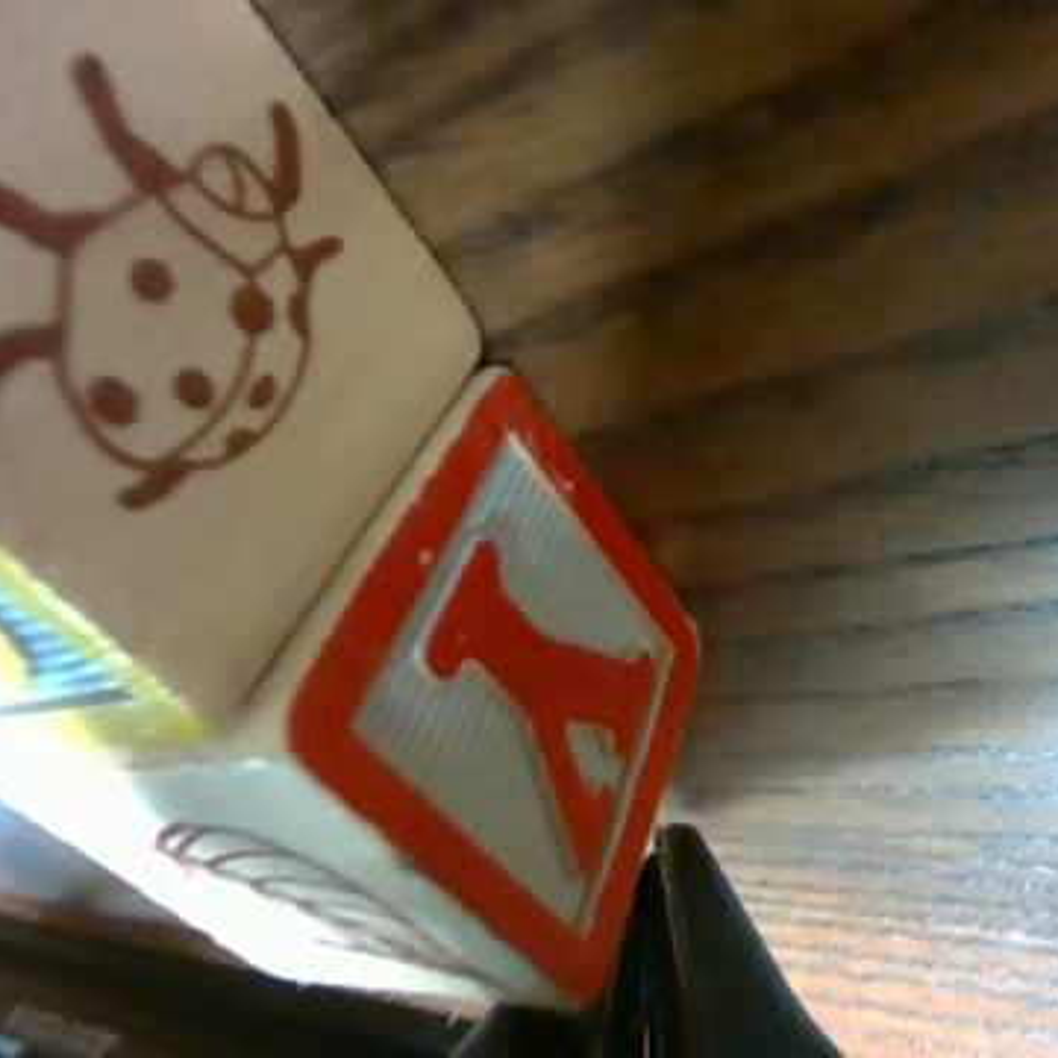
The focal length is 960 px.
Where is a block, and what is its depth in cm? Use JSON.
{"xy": [398, 850], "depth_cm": 5.0}
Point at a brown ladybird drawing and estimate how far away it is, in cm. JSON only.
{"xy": [168, 348], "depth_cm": 4.5}
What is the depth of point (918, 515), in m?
0.063
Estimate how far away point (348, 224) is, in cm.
5.5
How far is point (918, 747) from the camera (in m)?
0.081
